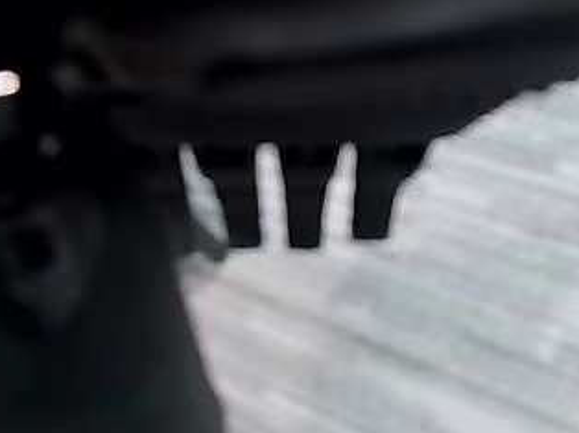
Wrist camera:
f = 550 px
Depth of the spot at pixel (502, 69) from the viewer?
around 5.4 cm
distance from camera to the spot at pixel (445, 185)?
around 60.5 cm
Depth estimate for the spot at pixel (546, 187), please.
around 57.6 cm
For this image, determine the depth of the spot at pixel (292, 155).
around 9.4 cm
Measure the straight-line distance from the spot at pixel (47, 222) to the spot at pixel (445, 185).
around 58.5 cm
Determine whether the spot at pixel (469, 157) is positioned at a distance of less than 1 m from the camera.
yes
